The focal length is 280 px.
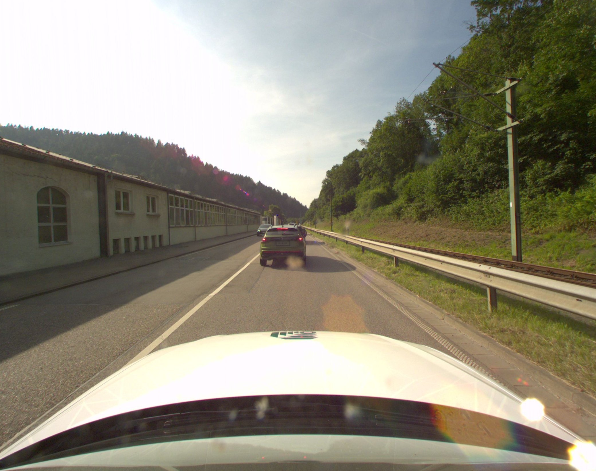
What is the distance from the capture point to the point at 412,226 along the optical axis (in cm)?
3204

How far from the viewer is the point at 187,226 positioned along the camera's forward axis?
2332cm

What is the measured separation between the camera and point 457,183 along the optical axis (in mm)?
26272

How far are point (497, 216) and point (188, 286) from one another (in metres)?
22.8

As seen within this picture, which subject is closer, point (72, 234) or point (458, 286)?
point (458, 286)

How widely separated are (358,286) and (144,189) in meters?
15.4

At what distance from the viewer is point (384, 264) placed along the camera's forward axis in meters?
8.97

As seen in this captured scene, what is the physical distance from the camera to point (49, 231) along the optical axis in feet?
33.9

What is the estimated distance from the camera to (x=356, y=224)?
5663 centimetres

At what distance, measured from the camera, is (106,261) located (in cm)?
1147

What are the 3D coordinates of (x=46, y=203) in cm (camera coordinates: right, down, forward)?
(-951, -120, 1019)

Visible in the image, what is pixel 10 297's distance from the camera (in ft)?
18.5

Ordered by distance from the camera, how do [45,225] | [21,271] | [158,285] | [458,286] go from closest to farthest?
[458,286] → [158,285] → [21,271] → [45,225]

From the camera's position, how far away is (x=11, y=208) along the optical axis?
28.7 feet

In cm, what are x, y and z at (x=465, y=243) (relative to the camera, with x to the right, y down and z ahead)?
(1158, 49, 1971)

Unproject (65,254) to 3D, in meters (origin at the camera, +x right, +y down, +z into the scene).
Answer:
(-9.34, 0.76, 10.93)

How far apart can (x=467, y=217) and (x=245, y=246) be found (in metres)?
18.9

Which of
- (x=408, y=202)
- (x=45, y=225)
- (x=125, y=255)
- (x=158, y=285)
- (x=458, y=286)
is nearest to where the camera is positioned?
(x=458, y=286)

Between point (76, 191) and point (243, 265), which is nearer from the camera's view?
point (243, 265)

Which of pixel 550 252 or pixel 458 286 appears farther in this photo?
pixel 550 252

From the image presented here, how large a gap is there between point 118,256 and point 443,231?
80.3ft

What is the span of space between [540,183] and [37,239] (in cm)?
2824

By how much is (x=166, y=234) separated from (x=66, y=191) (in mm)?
8969
